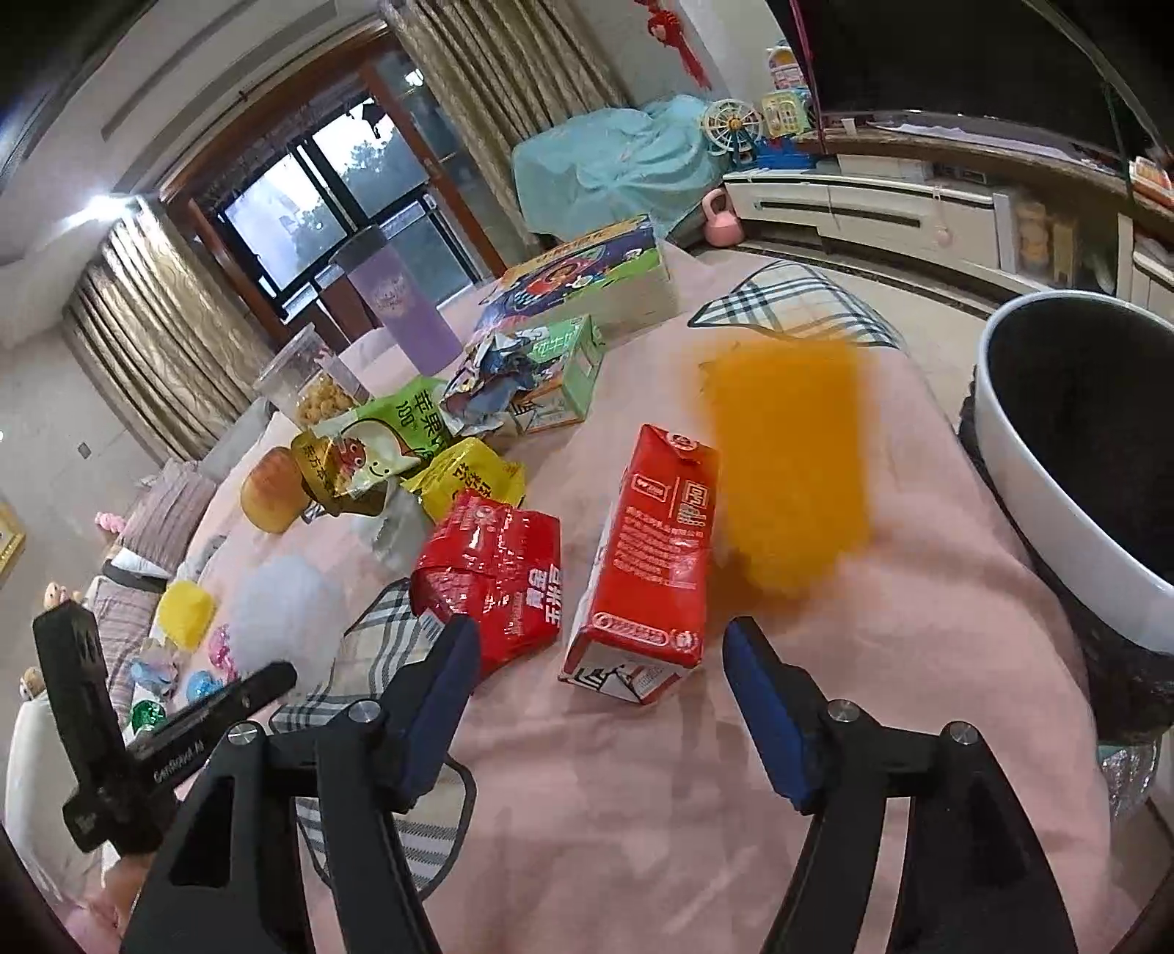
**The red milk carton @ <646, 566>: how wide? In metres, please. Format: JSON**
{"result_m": 0.035}

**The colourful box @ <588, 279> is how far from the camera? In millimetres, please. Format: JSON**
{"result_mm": 336}

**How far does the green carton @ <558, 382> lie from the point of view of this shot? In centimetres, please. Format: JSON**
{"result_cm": 26.3}

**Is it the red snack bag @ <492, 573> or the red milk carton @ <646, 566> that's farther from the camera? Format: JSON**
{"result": "red snack bag"}

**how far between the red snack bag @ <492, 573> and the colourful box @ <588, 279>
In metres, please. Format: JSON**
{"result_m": 0.266}

